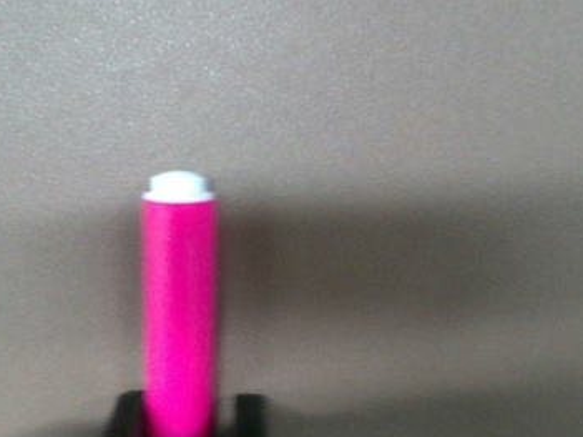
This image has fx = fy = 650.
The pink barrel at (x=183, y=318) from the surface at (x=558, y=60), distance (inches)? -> 4.0 inches.
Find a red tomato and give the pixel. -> Not in view.
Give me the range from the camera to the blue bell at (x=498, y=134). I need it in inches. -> Blue bell not visible.
